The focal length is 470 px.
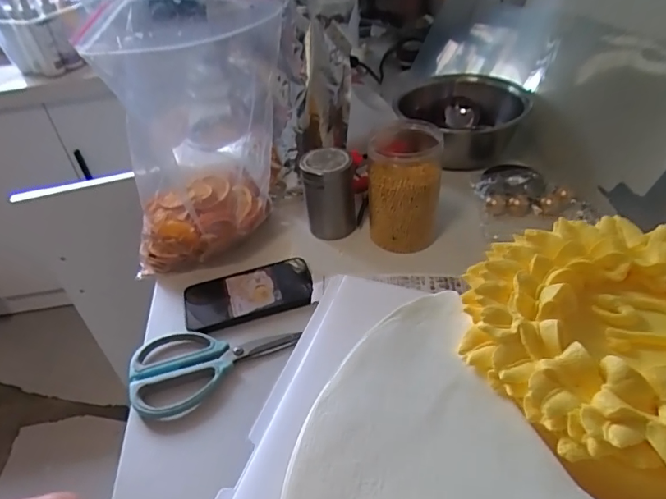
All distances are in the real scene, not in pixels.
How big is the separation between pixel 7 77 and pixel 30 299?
28.82 inches

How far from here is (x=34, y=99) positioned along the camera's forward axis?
1188mm

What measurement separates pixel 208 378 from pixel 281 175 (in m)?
0.306

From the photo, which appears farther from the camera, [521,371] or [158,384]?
[158,384]

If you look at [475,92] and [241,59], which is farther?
[475,92]

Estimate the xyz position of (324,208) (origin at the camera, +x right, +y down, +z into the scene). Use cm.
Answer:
(-1.1, -5.0, 58.1)

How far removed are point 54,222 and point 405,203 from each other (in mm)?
1281

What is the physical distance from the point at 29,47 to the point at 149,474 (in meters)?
1.166

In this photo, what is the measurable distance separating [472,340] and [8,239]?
5.339ft

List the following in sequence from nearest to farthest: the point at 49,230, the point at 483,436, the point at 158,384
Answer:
the point at 483,436, the point at 158,384, the point at 49,230

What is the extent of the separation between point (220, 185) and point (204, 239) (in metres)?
0.099

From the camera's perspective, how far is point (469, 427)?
167 mm

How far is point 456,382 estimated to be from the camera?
0.597 ft

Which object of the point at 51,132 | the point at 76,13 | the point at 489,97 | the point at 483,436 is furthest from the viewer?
the point at 51,132

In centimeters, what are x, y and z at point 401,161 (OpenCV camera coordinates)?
(7.6, -9.8, 52.3)

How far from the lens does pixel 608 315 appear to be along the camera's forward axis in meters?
0.195

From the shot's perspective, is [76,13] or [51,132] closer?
[76,13]

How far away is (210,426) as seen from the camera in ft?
1.406

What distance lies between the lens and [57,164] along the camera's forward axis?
4.216 feet

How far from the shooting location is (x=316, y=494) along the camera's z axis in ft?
0.494

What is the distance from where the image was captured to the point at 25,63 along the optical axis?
1176 mm

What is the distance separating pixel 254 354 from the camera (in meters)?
0.481

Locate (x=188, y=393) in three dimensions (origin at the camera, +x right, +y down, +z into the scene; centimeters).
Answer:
(-13.9, 13.9, 44.8)
